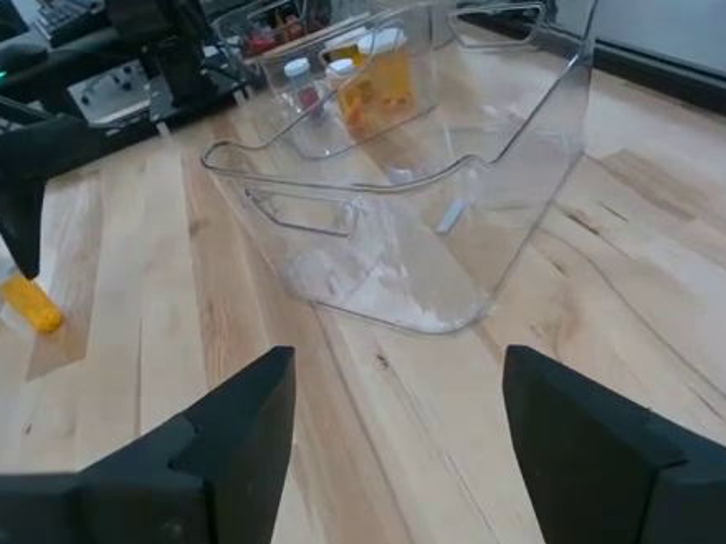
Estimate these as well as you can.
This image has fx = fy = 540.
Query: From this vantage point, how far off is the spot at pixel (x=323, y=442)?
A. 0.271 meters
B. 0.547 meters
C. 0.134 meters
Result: A
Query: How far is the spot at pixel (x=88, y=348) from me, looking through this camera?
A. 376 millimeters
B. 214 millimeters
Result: A
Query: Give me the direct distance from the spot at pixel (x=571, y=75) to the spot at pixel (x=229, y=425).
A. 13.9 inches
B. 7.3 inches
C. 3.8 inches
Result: A
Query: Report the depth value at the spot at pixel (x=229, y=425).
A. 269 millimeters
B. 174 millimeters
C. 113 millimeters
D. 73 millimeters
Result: D
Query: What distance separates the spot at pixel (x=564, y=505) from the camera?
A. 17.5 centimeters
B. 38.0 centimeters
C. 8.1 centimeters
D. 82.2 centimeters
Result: C
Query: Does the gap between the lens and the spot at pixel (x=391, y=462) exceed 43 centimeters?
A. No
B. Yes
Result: A
